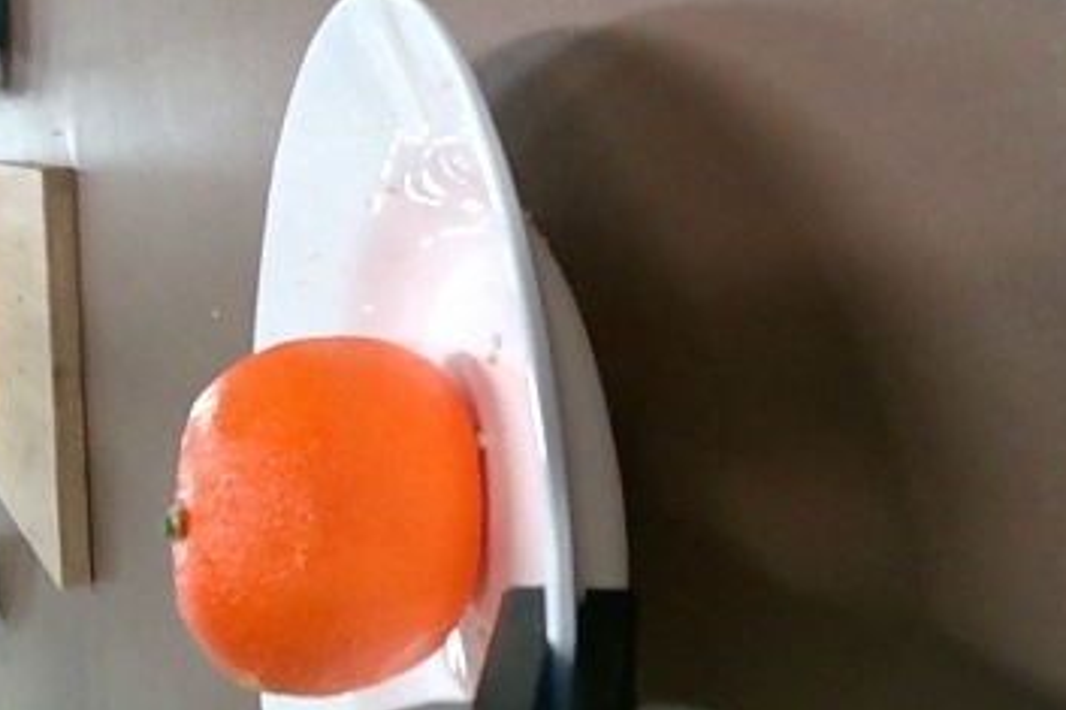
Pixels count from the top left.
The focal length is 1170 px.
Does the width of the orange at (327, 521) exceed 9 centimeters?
no
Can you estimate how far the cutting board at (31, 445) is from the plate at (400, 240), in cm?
around 57.5 centimeters
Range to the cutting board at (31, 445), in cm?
around 71.7 centimeters
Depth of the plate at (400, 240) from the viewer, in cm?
around 26.2 centimeters
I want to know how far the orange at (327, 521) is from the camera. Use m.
around 0.208 meters
